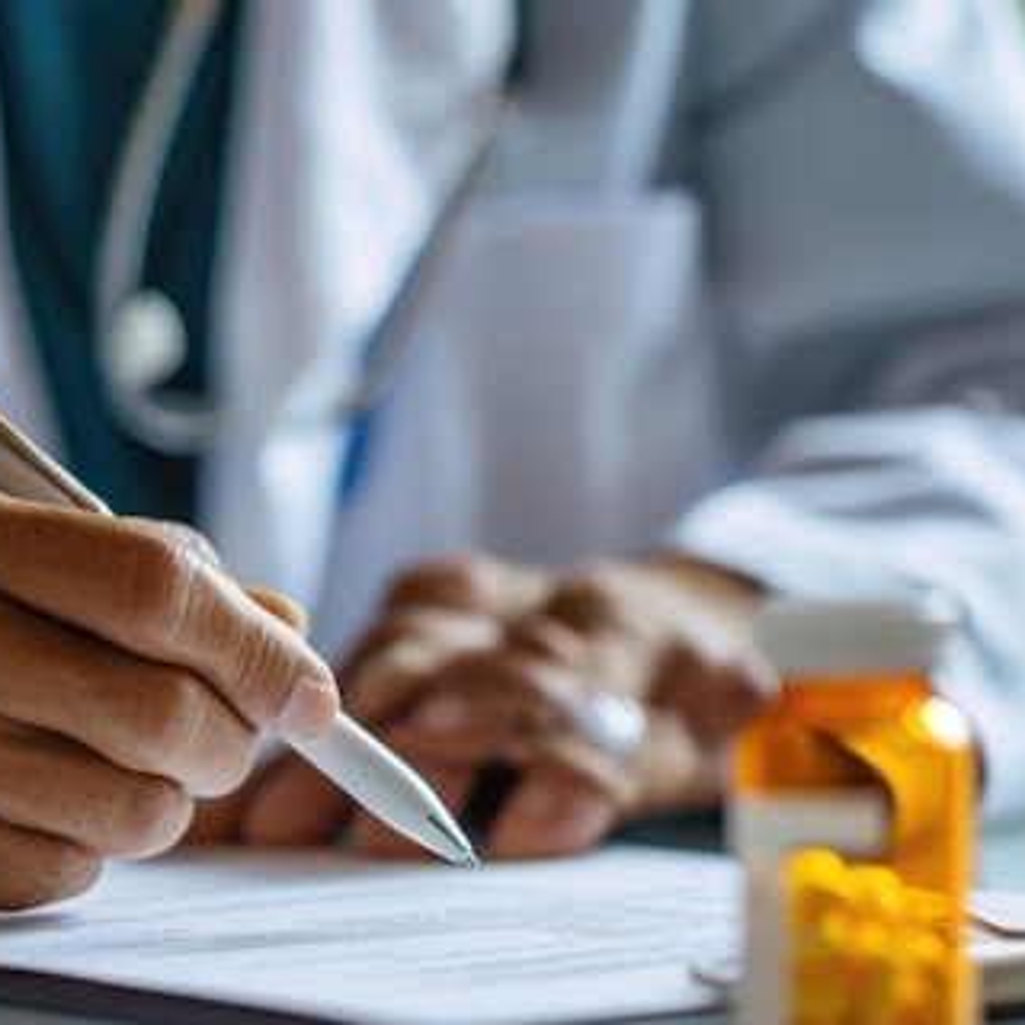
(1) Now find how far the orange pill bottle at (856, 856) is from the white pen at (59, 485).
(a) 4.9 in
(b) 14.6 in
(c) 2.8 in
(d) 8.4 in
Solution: d
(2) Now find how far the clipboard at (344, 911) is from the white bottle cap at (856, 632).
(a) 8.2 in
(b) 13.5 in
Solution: a
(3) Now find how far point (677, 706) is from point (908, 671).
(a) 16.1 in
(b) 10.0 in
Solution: a
